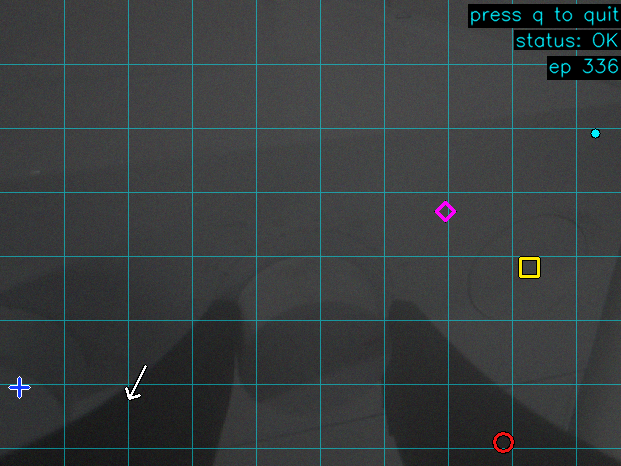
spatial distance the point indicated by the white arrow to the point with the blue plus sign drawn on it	1.6 inches
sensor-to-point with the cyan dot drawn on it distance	4.6 inches
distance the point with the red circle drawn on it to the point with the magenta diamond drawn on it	2.3 inches
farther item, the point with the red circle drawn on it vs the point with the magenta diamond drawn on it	the point with the magenta diamond drawn on it
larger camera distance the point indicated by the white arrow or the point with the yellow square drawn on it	the point with the yellow square drawn on it
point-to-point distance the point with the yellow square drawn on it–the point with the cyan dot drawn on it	1.5 inches
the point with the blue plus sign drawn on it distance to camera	3.9 inches
